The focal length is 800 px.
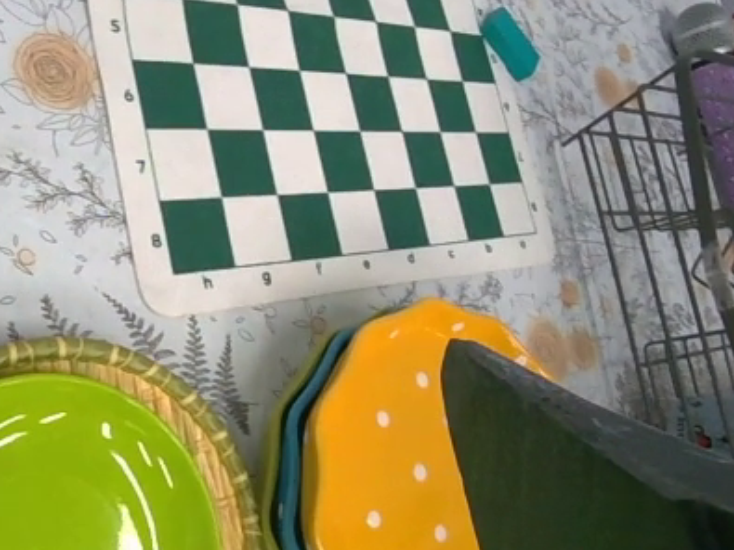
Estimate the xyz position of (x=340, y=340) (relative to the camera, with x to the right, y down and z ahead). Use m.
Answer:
(-0.014, 0.031, 0.388)

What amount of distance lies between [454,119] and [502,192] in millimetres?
60

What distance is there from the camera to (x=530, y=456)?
0.375 feet

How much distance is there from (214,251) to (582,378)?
11.95 inches

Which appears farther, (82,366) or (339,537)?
(339,537)

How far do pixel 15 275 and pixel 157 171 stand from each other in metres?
0.091

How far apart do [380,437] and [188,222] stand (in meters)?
0.138

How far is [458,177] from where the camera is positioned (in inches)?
21.24

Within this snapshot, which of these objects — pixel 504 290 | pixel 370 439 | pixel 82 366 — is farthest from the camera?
pixel 504 290

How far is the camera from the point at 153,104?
38.7 centimetres

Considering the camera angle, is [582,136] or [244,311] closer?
[244,311]

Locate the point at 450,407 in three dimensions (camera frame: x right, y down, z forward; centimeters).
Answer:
(1.4, 2.4, 15.1)

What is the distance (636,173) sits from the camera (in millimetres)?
704

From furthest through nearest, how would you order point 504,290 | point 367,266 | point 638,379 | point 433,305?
point 638,379, point 504,290, point 367,266, point 433,305

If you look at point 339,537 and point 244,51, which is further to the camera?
point 244,51

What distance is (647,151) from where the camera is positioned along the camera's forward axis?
0.726m

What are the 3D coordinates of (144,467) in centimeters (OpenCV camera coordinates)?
(-9.2, 7.9, 32.0)

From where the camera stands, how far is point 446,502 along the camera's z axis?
403mm

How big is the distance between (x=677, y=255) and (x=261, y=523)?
0.485 metres

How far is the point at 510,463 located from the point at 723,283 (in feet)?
1.435

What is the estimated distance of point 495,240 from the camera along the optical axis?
21.72 inches

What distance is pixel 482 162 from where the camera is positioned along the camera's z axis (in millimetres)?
562

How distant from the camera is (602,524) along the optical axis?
95mm
